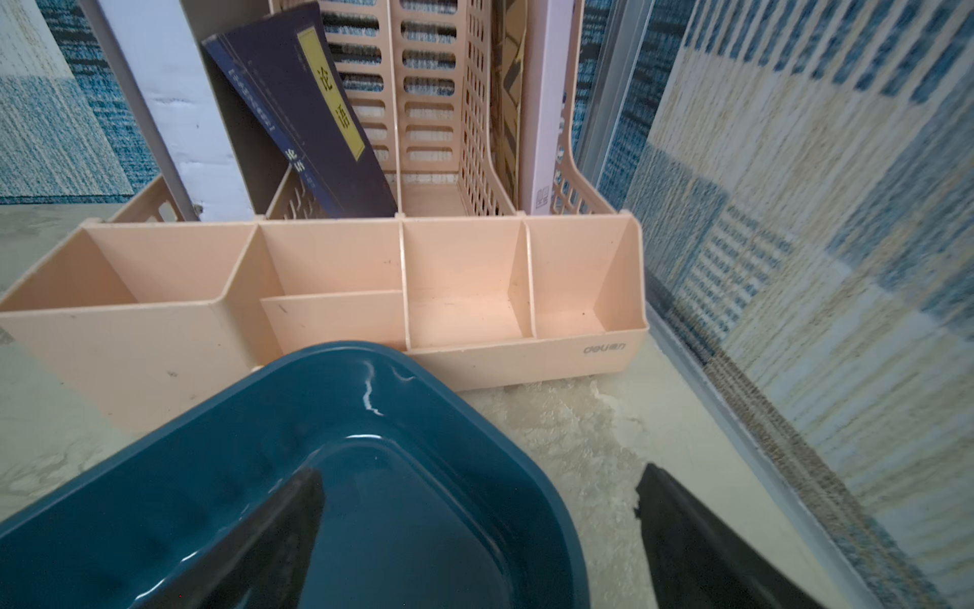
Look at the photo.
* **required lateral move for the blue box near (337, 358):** Left
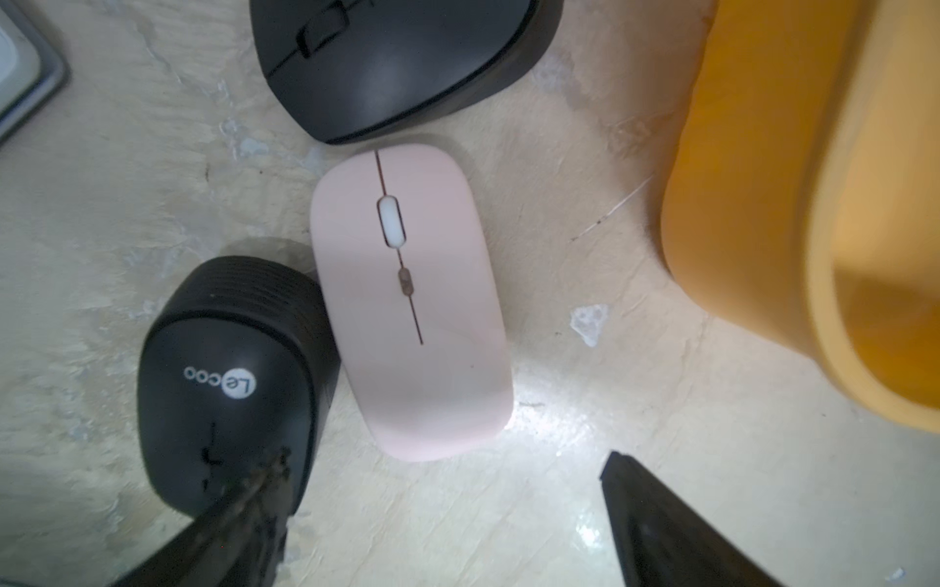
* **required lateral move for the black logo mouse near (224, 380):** Left
